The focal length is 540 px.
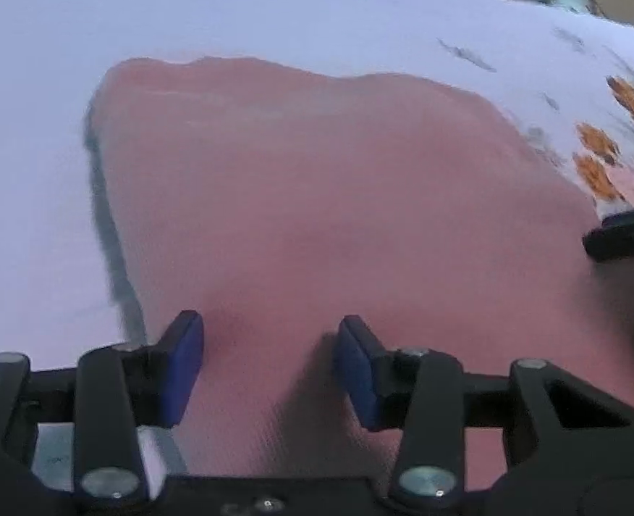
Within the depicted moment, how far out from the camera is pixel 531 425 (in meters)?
0.080

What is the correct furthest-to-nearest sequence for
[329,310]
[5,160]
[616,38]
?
[616,38]
[5,160]
[329,310]

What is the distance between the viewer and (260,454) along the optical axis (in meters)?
0.142

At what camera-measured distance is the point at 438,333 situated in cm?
18.2

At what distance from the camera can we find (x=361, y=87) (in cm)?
30.9

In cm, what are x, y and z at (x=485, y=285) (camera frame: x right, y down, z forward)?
(6.7, 1.2, 20.5)

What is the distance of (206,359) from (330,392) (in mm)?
38

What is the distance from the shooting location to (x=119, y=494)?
6.0 cm

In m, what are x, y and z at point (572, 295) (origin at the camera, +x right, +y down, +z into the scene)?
(0.110, 0.018, 0.212)

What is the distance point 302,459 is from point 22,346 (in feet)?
0.341

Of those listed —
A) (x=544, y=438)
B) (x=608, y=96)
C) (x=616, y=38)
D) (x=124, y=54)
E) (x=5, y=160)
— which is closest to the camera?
(x=544, y=438)

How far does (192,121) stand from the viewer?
0.234 meters

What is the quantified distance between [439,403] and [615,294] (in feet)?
0.555

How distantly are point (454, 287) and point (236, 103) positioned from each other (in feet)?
0.470

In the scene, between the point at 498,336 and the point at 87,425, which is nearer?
the point at 87,425

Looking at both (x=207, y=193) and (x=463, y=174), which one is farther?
(x=463, y=174)

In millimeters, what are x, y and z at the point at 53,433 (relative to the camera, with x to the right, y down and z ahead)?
(-79, 56, 144)

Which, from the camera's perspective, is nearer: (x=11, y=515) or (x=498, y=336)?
(x=11, y=515)

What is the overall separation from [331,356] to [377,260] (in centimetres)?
4.9

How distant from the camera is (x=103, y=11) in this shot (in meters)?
0.356

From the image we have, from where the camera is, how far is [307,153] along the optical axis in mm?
231

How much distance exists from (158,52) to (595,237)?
28.9 cm

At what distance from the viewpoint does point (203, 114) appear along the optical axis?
0.788 ft
